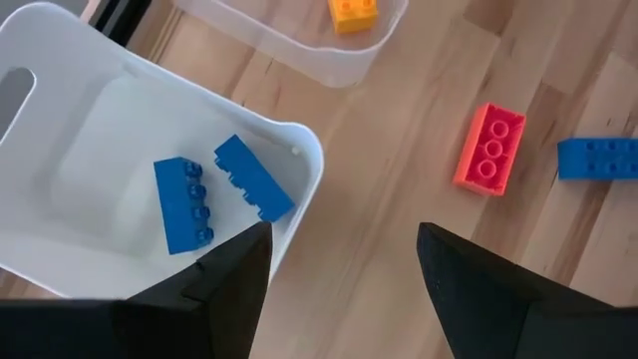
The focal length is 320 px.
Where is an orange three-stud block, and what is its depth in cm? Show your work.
Pixel: (483, 170)
Edge pixels: (477, 191), (503, 109)
Apparent span = sqrt((503 - 477)^2 + (191 - 109)^2) = 86 px
Real span ≈ 6.5 cm
Distance = focal length * real span / apparent span = 320 * 6.5 / 86 = 24.2 cm
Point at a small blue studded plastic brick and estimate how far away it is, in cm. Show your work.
Pixel: (594, 159)
Edge pixels: (598, 139), (598, 179)
Apparent span = 179 - 139 = 40 px
Real span ≈ 3.1 cm
Distance = focal length * real span / apparent span = 320 * 3.1 / 40 = 24.8 cm
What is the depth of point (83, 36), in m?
0.20
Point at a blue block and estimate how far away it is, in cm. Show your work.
Pixel: (251, 179)
Edge pixels: (222, 144), (281, 215)
Apparent span = sqrt((281 - 222)^2 + (215 - 144)^2) = 92 px
Real span ≈ 6.4 cm
Distance = focal length * real span / apparent span = 320 * 6.4 / 92 = 22.3 cm
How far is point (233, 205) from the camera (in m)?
0.25
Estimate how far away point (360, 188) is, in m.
0.26
